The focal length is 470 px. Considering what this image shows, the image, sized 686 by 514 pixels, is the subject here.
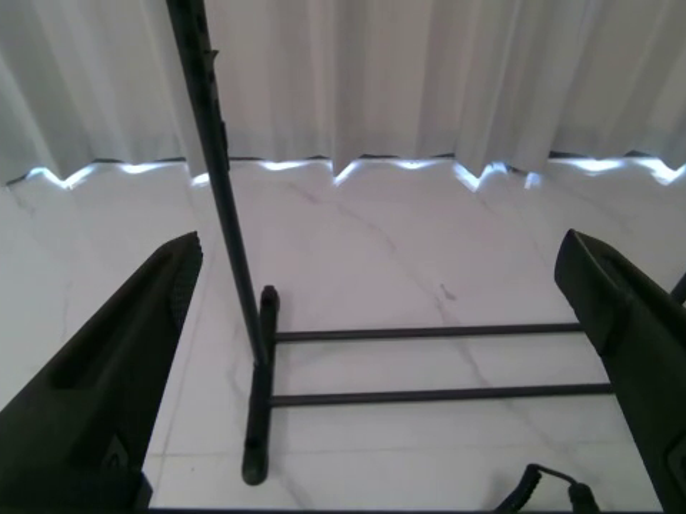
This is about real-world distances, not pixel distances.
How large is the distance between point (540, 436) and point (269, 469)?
0.477m

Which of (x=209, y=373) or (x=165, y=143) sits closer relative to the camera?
(x=209, y=373)

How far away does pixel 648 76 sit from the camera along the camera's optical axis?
1.245 metres

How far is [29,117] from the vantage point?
1.213 metres

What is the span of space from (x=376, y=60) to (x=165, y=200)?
695mm

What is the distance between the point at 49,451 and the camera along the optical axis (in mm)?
119

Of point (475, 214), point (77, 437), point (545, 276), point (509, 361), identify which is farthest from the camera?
point (475, 214)

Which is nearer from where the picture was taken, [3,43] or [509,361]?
[509,361]

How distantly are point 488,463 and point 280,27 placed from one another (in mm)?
1067

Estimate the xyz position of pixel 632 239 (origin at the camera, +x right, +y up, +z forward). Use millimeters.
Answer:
(757, 47, 1199)

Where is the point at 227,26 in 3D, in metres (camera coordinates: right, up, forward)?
(-0.285, 0.576, 1.146)

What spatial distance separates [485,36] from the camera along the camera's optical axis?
1.153 m

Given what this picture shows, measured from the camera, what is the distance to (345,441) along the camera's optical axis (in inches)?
31.65

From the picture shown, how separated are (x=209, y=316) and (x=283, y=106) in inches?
24.68

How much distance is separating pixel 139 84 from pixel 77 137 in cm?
27.3

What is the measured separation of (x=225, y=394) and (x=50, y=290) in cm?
51.4

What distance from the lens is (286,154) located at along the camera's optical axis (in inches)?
54.68

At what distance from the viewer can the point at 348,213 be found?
4.151 feet

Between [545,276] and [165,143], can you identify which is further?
[165,143]

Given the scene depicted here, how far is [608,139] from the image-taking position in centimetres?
137.0

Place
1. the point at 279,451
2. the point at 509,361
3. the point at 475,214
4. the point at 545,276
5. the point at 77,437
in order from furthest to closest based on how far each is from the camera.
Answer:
the point at 475,214 → the point at 545,276 → the point at 509,361 → the point at 279,451 → the point at 77,437

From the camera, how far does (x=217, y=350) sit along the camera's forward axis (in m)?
0.941

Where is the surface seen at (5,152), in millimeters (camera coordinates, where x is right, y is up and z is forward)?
(-941, 293, 1274)
